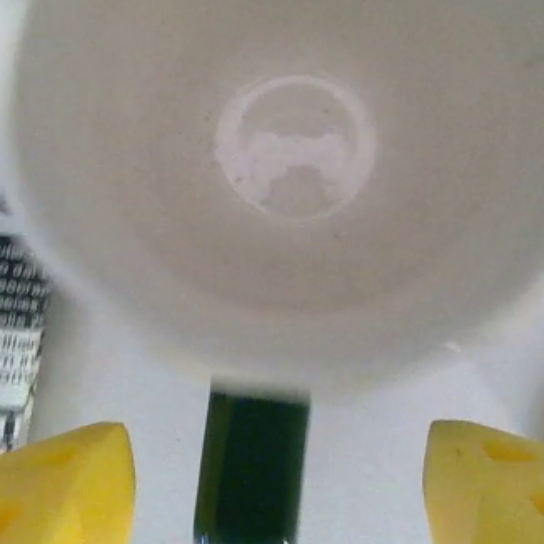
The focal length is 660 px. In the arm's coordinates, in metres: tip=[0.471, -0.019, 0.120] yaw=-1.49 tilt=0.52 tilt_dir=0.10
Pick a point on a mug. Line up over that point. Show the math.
Mug: pixel (264, 129)
Going straight down, the gripper lands at: (279, 446)
Offset right in the image ≈ -0.004 m
Offset up in the image ≈ 0.063 m
Image right, in the arm's axes = (cos(yaw), sin(yaw)) = (cos(-1.49), sin(-1.49)) = (0.081, -0.997)
Image up, in the arm's axes = (-sin(yaw), cos(yaw)) = (0.997, 0.081)
Move = offset right × image right + offset up × image up = -0.004 × (0.081, -0.997) + 0.063 × (0.997, 0.081) = (0.062, 0.009) m
Target = tip + move = (0.471, -0.019) + (0.062, 0.009) = (0.533, -0.010) m
Distance to move = √(0.062² + 0.009²) = 0.063 m
Lined up before the move (within 0.02 m)? 0.063 ≥ 0.02, so no
